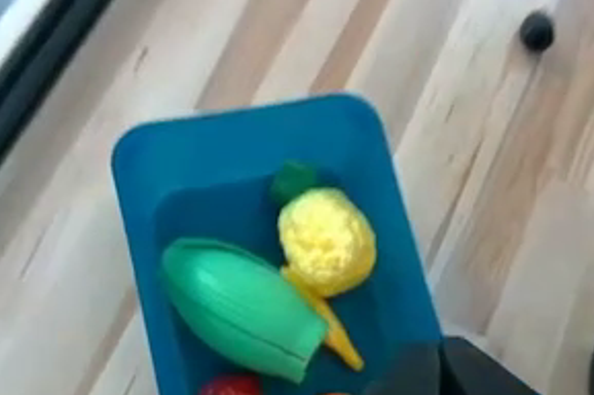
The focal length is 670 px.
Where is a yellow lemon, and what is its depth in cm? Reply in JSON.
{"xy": [325, 243], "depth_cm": 32.3}
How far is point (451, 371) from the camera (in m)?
0.09
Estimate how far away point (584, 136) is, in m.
0.43
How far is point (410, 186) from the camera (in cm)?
39.4
